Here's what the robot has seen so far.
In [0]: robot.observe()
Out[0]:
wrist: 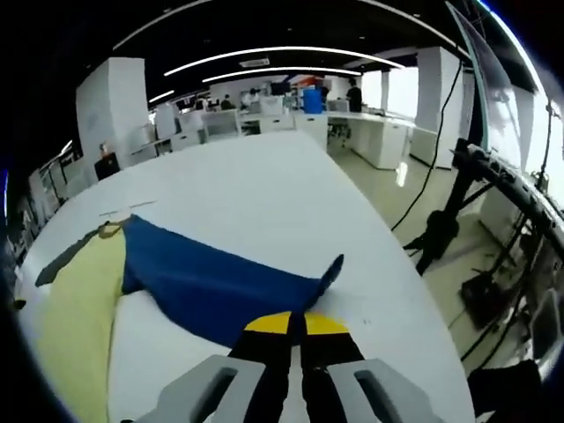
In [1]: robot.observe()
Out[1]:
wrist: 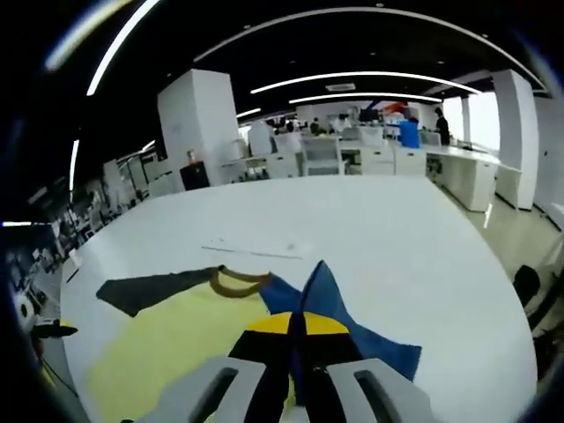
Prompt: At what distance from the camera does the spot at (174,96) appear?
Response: 2.13 m

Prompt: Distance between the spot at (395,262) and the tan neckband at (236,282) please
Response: 0.29 m

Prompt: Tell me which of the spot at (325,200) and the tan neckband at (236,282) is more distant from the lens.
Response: the spot at (325,200)

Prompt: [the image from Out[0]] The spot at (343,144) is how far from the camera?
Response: 3.29 m

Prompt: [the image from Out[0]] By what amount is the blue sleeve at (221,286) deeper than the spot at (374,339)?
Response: 0.05 m

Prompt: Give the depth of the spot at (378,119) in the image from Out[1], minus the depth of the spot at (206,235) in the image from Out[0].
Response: 4.35 m

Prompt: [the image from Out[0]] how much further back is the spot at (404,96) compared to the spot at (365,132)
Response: 0.60 m

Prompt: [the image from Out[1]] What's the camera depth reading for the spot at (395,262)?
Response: 0.30 m

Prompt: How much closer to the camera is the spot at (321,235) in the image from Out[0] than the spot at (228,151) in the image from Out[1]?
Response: 2.22 m

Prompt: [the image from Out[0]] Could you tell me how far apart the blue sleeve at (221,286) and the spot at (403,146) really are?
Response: 2.92 m

